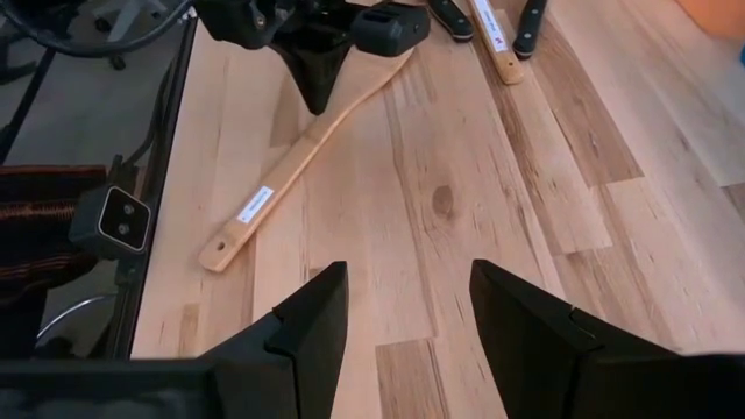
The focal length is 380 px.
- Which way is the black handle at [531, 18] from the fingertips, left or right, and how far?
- It comes to 13.7 cm to the right.
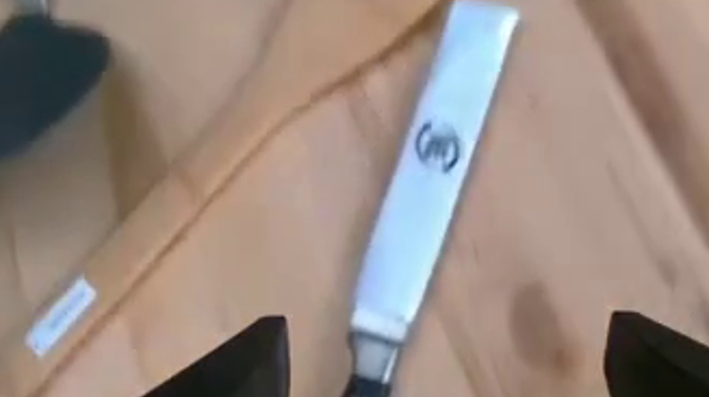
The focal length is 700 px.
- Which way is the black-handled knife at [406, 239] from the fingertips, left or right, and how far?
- It comes to 0.6 cm to the left.
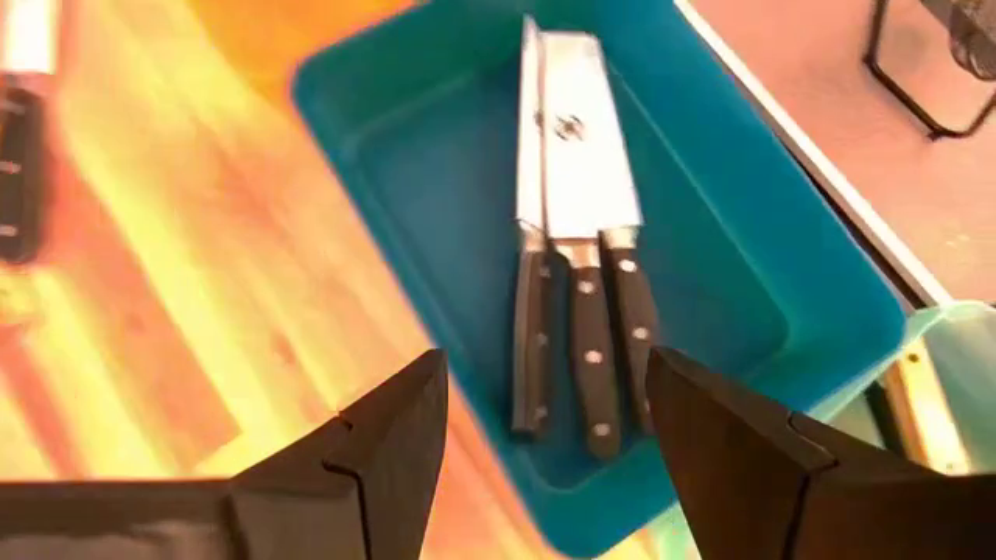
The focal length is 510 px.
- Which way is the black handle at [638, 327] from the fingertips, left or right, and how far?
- It comes to 5.5 cm to the right.
